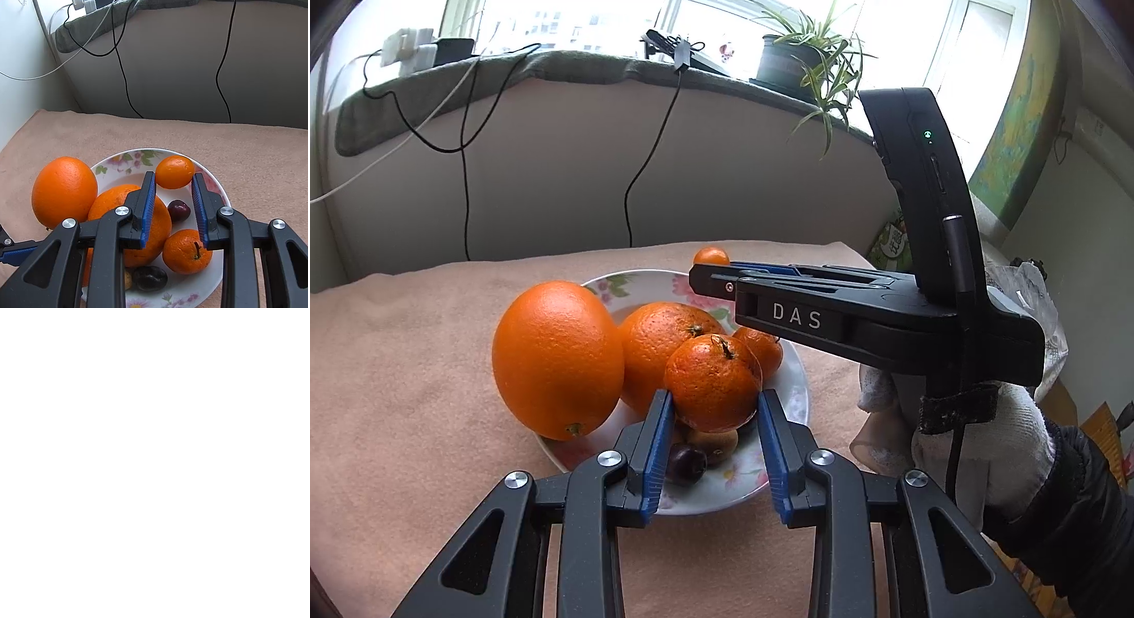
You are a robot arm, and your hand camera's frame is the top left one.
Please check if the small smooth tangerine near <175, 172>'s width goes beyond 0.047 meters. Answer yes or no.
no
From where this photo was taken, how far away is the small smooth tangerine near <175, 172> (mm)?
115 millimeters
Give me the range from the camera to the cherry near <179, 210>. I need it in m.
0.149 meters
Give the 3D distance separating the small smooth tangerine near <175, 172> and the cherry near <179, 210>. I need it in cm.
5.6 centimeters
